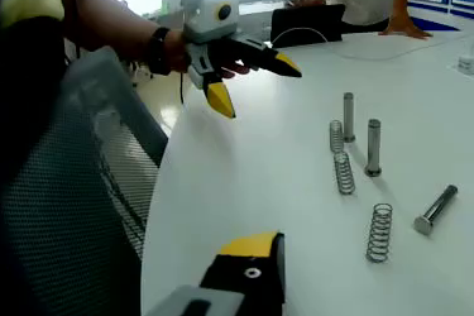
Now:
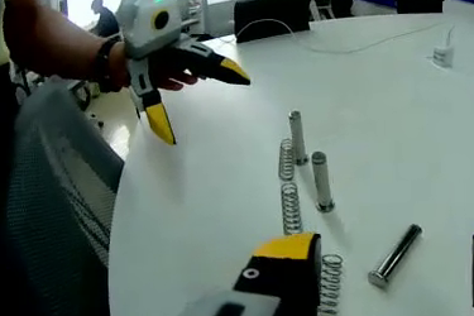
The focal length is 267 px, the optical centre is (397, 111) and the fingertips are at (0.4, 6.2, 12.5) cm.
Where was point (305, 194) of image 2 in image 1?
[354, 162]
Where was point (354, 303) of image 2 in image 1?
[401, 246]
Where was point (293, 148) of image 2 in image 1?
[342, 128]
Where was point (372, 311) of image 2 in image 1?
[416, 252]
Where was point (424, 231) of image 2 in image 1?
[459, 192]
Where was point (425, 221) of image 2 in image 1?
[459, 185]
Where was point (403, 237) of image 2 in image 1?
[442, 193]
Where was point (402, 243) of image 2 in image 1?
[442, 197]
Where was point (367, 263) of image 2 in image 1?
[411, 215]
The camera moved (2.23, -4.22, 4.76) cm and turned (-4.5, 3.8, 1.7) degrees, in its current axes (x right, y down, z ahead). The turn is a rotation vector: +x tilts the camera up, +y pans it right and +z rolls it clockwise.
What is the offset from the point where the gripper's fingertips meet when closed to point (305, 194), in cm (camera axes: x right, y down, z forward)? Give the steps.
Same point in image 1: (354, 162)
Lens distortion: too large to triangulate
Depth ≈ 22.9 cm
Right of the camera ≈ -8.6 cm
Down from the camera ≈ 7.7 cm
From the fingertips = (right, down, depth) - fingertips = (-8.6, 7.7, 22.9) - (0.4, 6.2, 12.5) = (-9.0, 1.5, 10.4) cm
If I closed now, would that point be between the fingertips? no
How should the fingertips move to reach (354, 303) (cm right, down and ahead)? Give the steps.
Same point in image 1: (401, 246)
Lens distortion: too large to triangulate
Depth ≈ 14.6 cm
Right of the camera ≈ -3.0 cm
Down from the camera ≈ 13.2 cm
From the fingertips = (right, down, depth) - fingertips = (-3.0, 13.2, 14.6) - (0.4, 6.2, 12.5) = (-3.4, 7.0, 2.1) cm
If I closed now, would that point be between the fingertips? no
